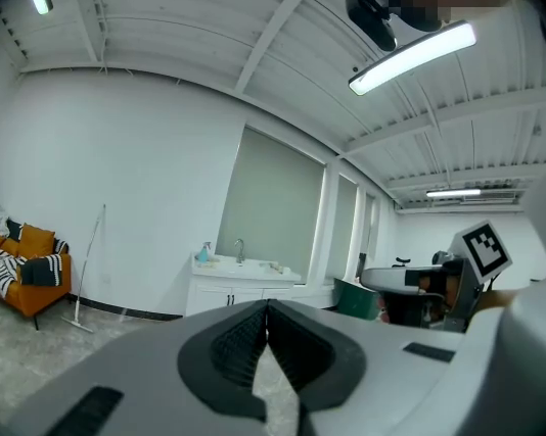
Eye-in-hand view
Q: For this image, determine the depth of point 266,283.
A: That's 1288 mm.
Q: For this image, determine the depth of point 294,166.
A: That's 2301 mm.
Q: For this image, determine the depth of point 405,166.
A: That's 2470 mm.
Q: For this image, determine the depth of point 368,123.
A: That's 1808 mm.
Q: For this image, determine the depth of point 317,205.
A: That's 2531 mm.
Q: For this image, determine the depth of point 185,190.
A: That's 1404 mm.
